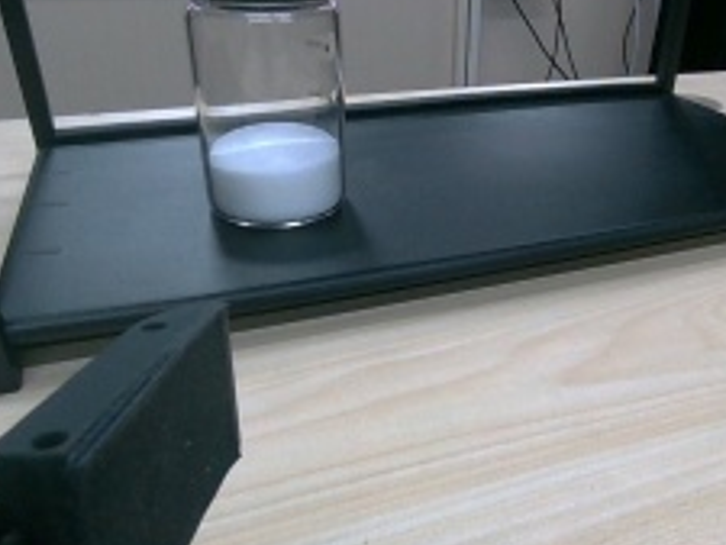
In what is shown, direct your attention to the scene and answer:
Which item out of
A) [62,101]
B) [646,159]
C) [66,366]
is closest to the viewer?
[66,366]

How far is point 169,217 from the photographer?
0.985 feet

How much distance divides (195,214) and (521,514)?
19.2 cm

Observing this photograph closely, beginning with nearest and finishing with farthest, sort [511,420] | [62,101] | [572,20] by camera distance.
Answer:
[511,420], [62,101], [572,20]

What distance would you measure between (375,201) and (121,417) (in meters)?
0.25

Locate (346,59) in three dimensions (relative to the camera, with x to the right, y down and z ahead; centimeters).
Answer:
(-3.3, -49.6, 166.1)

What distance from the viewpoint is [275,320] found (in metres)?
0.25

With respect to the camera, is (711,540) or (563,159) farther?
(563,159)

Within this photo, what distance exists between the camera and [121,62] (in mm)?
1556

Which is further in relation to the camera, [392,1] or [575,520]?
[392,1]

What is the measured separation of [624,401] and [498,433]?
4.2cm

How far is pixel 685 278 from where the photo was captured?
0.867 ft

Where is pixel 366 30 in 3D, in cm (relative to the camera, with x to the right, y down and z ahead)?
(1.1, -55.8, 163.7)

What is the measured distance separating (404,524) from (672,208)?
206mm

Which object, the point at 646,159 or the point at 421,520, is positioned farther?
the point at 646,159

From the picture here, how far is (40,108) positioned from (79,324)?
19.5 centimetres

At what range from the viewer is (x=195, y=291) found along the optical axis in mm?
245

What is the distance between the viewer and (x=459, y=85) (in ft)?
5.67

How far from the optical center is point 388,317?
0.25 metres

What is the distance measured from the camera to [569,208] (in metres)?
0.30

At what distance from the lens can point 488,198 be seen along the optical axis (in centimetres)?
31.4

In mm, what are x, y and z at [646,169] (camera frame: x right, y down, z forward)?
(143, -52, 340)

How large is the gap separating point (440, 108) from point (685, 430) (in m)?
0.29
